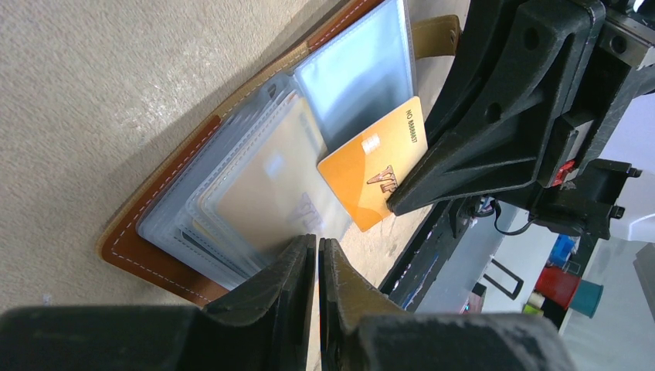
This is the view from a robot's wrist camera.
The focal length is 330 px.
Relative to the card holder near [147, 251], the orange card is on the right in the image.
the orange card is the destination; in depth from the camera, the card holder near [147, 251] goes farther
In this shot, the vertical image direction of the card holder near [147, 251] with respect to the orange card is down.
